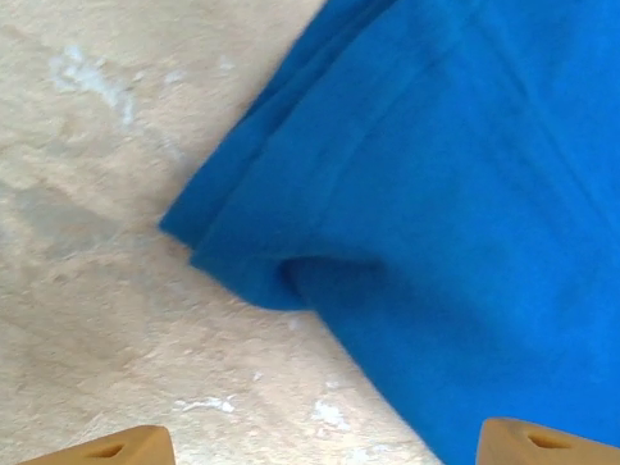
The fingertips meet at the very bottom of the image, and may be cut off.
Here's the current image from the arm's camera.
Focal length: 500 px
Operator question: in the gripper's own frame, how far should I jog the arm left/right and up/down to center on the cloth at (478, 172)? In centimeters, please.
4.4 right, 3.3 up
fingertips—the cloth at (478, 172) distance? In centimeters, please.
8.9
